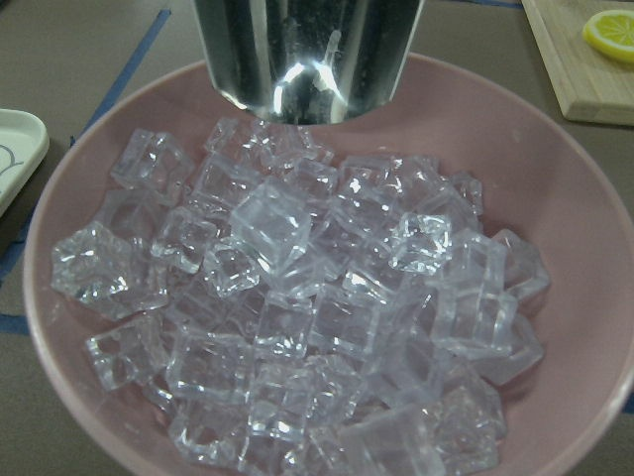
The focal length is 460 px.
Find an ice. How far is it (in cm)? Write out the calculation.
Pixel: (155, 164)
Edges: (125, 150), (186, 179)
Size in pixels = √((186 - 125)² + (179 - 150)²) = 68 px
Actual size ≈ 2.7 cm
Depth = focal length · actual size / size in pixels = 460 · 2.7 / 68 = 18.3 cm
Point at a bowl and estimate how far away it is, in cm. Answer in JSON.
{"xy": [547, 192], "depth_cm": 19.6}
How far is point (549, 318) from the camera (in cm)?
17.9
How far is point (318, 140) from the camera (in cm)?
23.0
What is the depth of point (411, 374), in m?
0.168
